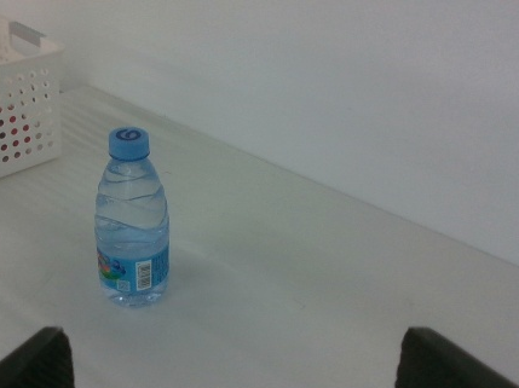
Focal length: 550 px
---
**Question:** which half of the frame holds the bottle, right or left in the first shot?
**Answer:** Left

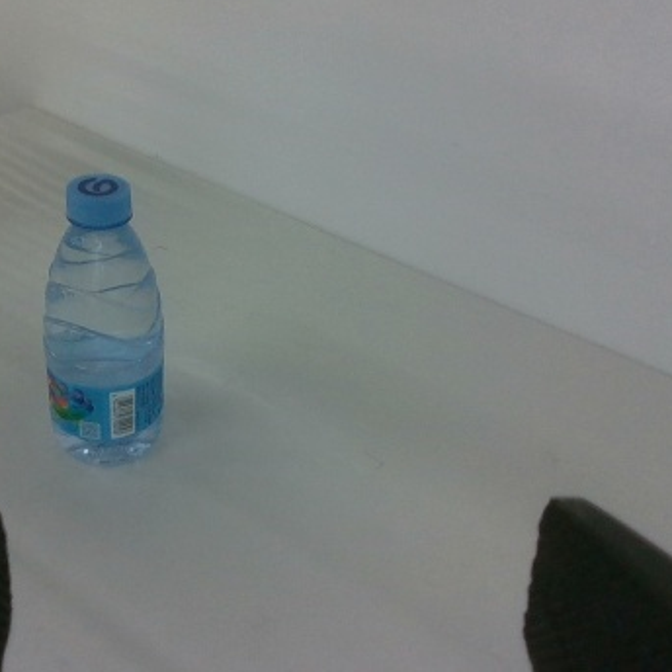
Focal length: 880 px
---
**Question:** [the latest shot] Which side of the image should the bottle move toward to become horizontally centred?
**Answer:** Right

